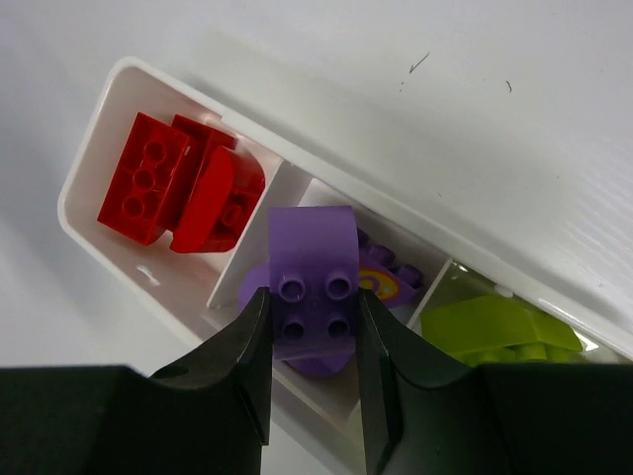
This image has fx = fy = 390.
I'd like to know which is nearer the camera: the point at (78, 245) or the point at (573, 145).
the point at (573, 145)
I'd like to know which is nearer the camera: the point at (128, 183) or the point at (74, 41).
the point at (128, 183)
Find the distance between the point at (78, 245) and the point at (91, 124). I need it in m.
approximately 0.124m
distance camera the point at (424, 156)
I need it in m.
approximately 0.194m
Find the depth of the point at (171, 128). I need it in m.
approximately 0.202m
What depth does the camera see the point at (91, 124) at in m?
approximately 0.201m
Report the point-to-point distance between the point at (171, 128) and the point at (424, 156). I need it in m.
approximately 0.131m
